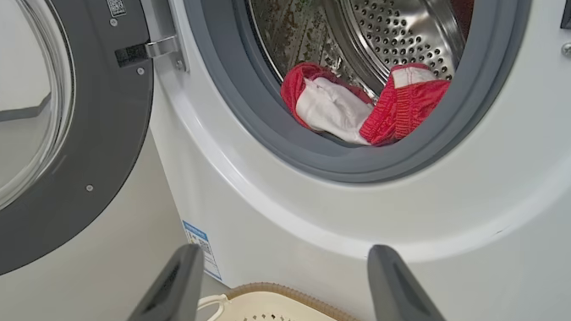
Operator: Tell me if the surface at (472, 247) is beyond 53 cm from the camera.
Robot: nope
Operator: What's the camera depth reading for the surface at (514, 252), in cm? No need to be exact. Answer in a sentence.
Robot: It's roughly 29 cm from the lens.
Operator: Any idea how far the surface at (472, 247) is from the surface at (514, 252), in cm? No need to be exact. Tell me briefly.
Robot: 3 cm
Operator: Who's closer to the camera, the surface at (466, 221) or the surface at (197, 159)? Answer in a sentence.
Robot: It looks like the surface at (466, 221) is nearer.
